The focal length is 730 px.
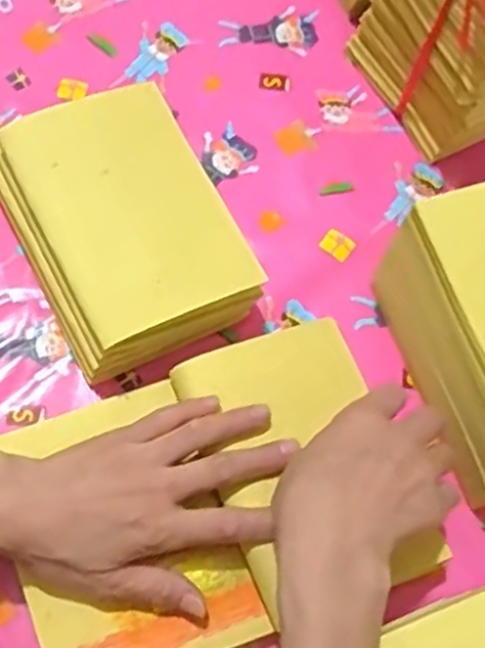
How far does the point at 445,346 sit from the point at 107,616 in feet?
0.810

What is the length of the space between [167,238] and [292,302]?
108mm

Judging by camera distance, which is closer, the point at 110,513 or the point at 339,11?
the point at 110,513

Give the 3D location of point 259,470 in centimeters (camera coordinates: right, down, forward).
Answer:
(0.8, 8.4, 41.1)

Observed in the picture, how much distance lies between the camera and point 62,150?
0.448 m

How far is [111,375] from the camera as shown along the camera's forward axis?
45.7cm

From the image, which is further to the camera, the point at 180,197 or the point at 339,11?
the point at 339,11

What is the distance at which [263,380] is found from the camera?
45.0cm

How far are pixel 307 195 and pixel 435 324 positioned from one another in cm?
15.2

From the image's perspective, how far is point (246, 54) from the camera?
587 millimetres

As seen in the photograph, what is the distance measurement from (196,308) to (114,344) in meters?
0.054

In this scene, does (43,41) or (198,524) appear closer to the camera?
(198,524)

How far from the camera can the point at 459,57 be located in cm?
49.6

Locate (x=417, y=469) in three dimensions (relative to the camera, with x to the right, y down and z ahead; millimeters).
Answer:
(85, 74, 373)

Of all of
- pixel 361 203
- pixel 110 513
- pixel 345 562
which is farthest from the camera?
pixel 361 203

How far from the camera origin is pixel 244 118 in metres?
0.558

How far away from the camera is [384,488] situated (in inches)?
14.04

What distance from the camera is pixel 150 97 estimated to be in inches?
18.79

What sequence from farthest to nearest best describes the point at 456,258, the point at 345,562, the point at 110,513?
1. the point at 456,258
2. the point at 110,513
3. the point at 345,562

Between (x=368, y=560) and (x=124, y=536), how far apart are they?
12.7cm

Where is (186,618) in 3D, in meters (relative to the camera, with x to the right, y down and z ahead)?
(-0.032, 0.165, 0.394)

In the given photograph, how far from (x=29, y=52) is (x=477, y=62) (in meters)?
0.313

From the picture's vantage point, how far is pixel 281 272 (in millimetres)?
515
